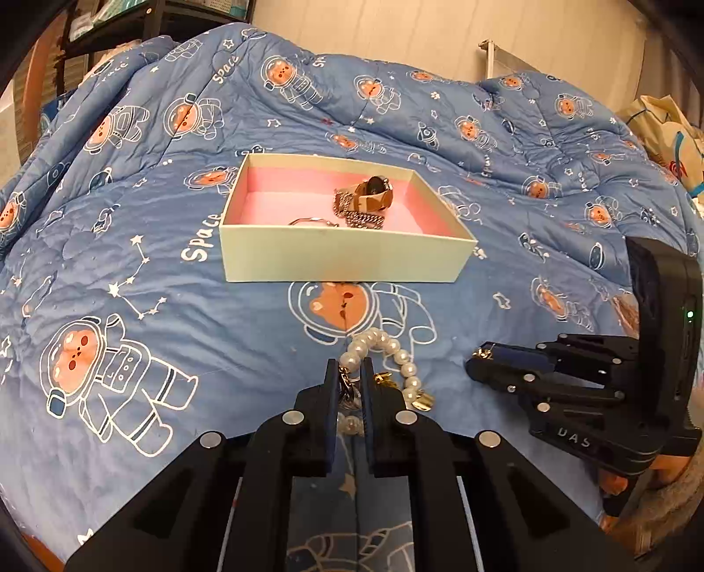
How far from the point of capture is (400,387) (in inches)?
6.17

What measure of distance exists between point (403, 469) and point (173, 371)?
0.128 meters

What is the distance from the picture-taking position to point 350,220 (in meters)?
0.263

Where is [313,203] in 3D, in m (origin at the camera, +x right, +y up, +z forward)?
(-0.041, 0.102, 0.280)

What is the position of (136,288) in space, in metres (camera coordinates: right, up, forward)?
(-0.160, 0.006, 0.154)

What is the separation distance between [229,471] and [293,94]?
54.1cm

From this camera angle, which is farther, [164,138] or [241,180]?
[164,138]

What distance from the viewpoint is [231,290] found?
6.90 inches

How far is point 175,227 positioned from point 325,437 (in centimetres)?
23.1

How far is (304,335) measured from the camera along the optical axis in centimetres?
16.5

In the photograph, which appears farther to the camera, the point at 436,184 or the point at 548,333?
the point at 436,184

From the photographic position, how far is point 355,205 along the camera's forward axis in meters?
0.258

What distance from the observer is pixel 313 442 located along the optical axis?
72 mm

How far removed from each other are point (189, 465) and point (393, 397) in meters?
0.071

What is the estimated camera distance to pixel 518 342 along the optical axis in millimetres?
195

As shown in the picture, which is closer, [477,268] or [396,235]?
[396,235]

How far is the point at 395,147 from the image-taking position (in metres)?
0.479

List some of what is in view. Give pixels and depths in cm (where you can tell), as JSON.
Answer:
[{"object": "bag", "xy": [668, 136]}, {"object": "pearl bracelet", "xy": [392, 347]}, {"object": "tan-strap watch", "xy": [369, 198], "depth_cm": 25.0}, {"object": "quilt", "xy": [132, 273], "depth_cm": 16.2}]
